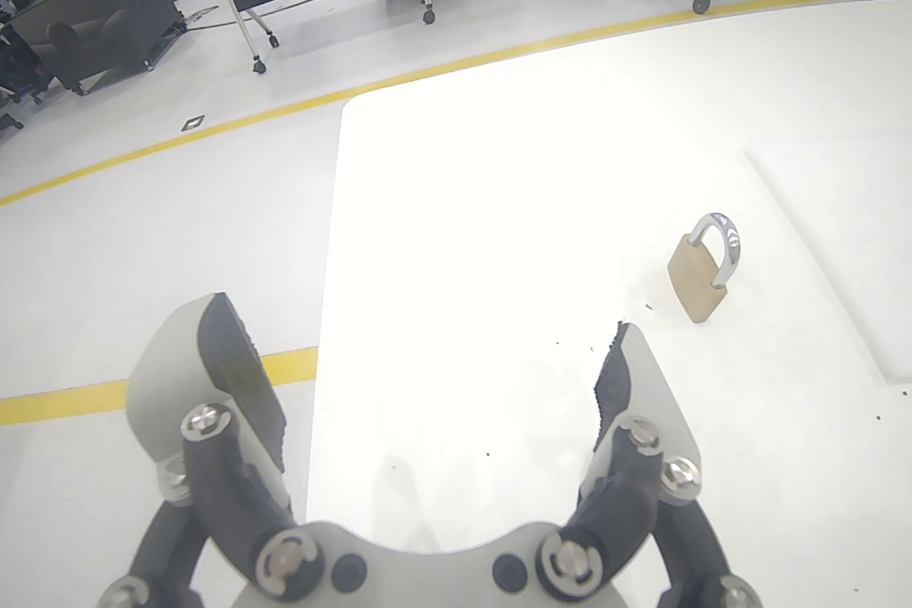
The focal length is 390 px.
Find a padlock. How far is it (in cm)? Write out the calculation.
Pixel: (702, 270)
Opposite edges: (674, 251), (729, 278)
Span in the image = sqrt((729 - 674)**2 + (278 - 251)**2) = 61 px
Physical span ~ 3.5 cm
Distance from the camera = focal length * physical span / span in the image = 390 * 3.5 / 61 = 22.4 cm
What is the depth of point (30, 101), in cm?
313.6
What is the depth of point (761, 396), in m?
0.202
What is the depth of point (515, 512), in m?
0.197
